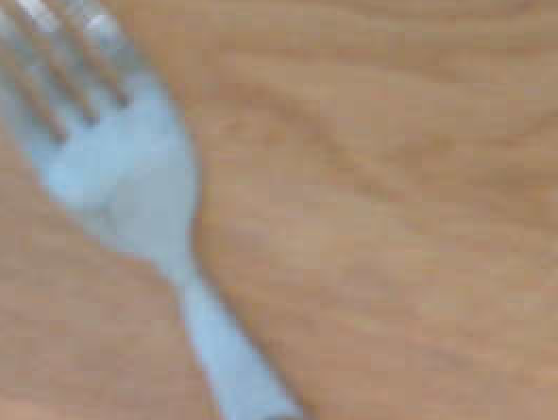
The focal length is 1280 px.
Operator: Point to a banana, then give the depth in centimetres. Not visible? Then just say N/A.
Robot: N/A
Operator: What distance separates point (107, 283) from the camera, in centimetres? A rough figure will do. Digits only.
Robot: 22
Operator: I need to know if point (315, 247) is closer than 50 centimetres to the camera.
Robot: Yep.
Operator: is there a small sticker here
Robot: Nope.
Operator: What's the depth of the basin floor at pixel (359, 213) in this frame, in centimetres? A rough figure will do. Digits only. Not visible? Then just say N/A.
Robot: N/A
